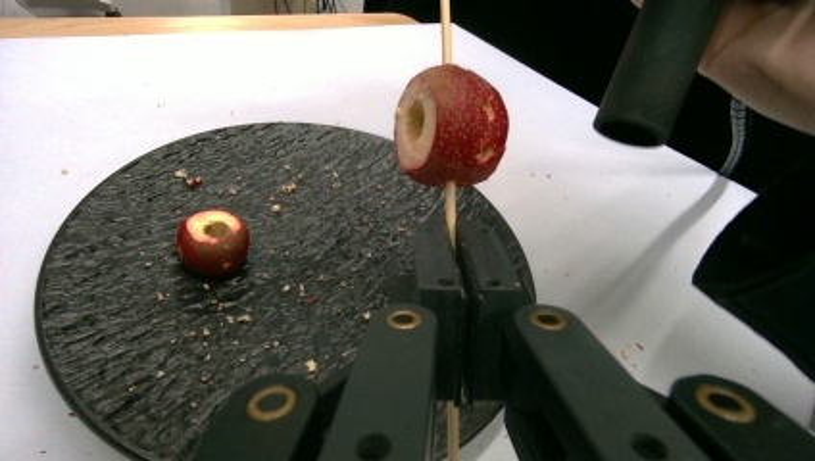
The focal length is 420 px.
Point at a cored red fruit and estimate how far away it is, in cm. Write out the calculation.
Pixel: (214, 233)
Endpoints: (213, 210), (213, 275)
Apparent size = 275 - 210 = 65 px
Physical size ~ 2.9 cm
Distance = focal length * physical size / apparent size = 420 * 2.9 / 65 = 18.7 cm
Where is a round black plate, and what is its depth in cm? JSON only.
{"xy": [160, 337], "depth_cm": 15.3}
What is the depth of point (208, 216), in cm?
18.5
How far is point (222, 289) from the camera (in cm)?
18.0
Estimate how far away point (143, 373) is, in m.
0.140
